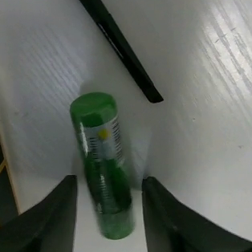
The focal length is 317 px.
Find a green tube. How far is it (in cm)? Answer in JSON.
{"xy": [100, 149], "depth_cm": 12.2}
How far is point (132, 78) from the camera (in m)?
0.123
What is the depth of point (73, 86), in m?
0.127
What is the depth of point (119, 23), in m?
0.112
